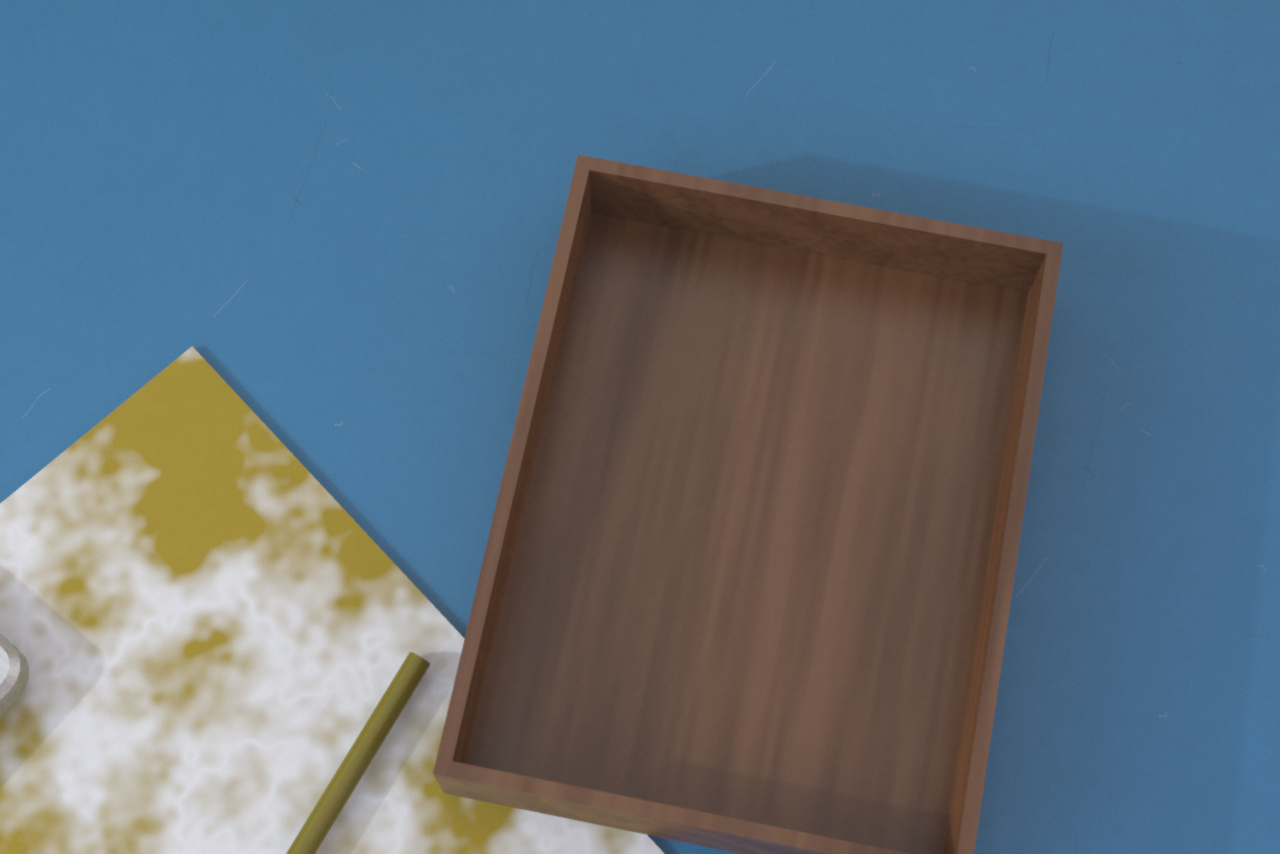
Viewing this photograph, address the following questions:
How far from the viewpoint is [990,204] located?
1.817 ft

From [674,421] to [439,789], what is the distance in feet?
0.362

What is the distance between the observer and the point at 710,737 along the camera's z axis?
1.647ft

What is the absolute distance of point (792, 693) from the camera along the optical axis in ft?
1.658

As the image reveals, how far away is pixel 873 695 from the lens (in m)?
0.505

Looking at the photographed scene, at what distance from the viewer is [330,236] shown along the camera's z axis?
551mm

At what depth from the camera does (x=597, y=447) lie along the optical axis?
526mm

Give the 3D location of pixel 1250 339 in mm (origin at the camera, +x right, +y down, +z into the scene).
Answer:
(161, -23, 541)

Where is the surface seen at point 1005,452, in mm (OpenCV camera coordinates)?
(93, 6, 523)

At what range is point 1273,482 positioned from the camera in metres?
0.528

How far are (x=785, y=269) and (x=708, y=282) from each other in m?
0.021

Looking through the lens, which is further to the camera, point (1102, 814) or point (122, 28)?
point (122, 28)

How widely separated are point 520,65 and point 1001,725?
0.723ft

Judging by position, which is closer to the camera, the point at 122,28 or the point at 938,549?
the point at 938,549

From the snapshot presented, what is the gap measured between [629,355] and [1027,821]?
15.4cm

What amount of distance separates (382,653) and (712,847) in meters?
0.095

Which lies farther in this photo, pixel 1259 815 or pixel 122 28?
pixel 122 28

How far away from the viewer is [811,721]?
0.503 metres

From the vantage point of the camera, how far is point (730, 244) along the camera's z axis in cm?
54.5

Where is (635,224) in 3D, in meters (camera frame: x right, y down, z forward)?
(-0.001, -0.054, 0.546)

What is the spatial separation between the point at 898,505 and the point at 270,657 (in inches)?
6.38
